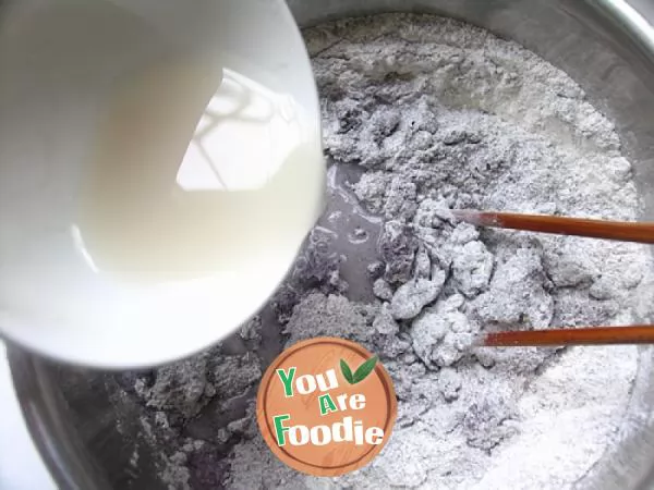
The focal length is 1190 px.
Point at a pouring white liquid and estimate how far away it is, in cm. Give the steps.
Position in the image: (197, 176)
Opposite edges: (77, 222), (304, 135)
Apparent span = sqrt((304 - 77)^2 + (222 - 135)^2) = 243 px
True span: about 7.5 cm
Depth = focal length * true span / apparent span = 1190 * 7.5 / 243 = 36.7 cm
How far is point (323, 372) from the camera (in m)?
0.42
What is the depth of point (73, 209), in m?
0.37
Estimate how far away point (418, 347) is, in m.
0.41
